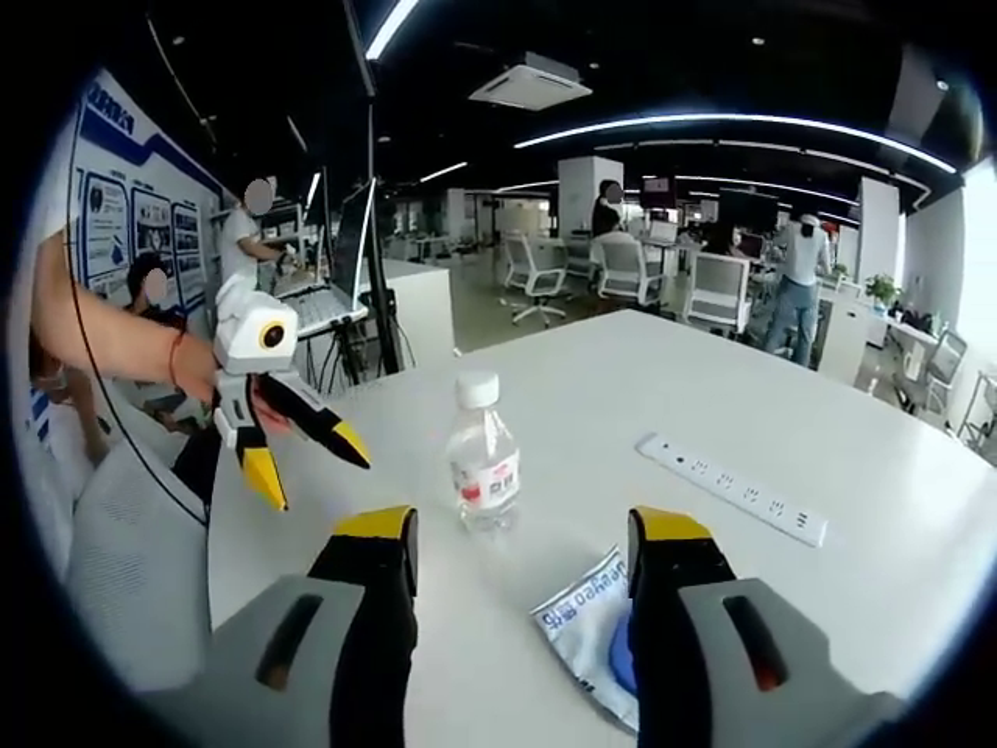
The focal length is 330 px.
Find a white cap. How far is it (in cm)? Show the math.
Location: (475, 385)
Endpoints: (457, 390), (499, 390)
Apparent size = 499 - 457 = 42 px
Physical size ~ 3.0 cm
Depth = focal length * physical size / apparent size = 330 * 3.0 / 42 = 23.6 cm
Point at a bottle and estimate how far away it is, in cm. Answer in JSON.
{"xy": [483, 452], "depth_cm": 24.6}
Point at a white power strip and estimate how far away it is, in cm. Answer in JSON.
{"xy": [764, 510], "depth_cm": 28.3}
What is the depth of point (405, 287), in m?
1.93
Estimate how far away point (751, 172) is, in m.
3.79
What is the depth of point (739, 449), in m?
0.39
